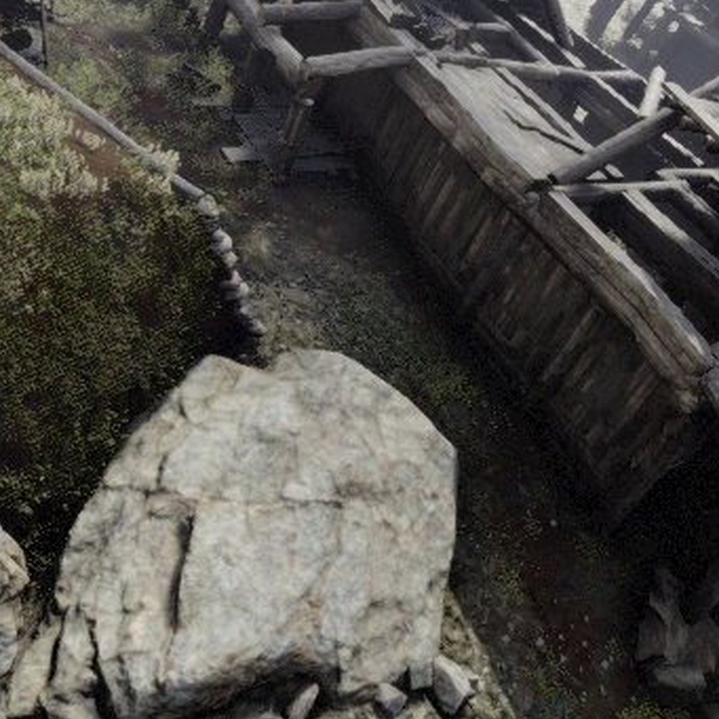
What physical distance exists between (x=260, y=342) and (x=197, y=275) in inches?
87.6

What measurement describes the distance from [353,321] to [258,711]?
7060 millimetres

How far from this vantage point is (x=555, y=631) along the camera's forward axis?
10.5 meters

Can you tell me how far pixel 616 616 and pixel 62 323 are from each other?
31.0 feet

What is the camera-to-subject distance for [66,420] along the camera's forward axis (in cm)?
925

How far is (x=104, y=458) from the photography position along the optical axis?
967 centimetres

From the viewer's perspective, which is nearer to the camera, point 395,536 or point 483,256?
point 395,536

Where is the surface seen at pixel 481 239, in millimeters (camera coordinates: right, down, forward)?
(2538, -2455, 13370)

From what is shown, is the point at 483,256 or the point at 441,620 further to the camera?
the point at 483,256

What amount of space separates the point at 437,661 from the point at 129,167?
317 inches

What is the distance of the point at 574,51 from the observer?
67.8ft

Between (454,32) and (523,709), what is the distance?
14.3m

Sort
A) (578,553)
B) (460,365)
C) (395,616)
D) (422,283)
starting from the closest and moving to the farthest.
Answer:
(395,616) → (578,553) → (460,365) → (422,283)

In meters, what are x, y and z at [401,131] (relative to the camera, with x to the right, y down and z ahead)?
(1.01, -5.13, 14.88)

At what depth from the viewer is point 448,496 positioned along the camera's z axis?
10.7 m

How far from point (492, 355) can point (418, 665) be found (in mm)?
6402

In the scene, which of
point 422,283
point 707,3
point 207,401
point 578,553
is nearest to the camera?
point 207,401

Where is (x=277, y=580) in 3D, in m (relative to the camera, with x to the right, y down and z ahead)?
(-0.94, 2.70, 8.72)

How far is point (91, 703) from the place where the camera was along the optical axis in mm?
7902

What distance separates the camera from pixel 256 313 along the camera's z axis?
12.8 m

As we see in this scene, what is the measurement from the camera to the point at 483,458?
12199mm

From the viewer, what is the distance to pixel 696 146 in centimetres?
1796

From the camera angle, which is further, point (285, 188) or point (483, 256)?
point (285, 188)
